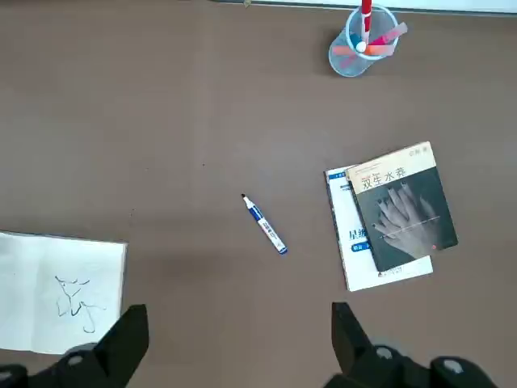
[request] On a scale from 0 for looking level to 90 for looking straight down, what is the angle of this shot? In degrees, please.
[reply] 86
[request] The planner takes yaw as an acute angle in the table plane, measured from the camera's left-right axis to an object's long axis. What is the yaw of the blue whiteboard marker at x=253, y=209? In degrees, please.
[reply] 54
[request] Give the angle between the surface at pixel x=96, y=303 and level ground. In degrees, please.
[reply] 3
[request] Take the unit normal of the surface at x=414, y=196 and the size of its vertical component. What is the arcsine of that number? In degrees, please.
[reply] 87
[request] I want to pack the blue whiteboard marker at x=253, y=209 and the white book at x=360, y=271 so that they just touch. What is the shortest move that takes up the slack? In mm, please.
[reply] 99
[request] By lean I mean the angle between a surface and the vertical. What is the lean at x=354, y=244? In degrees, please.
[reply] 87
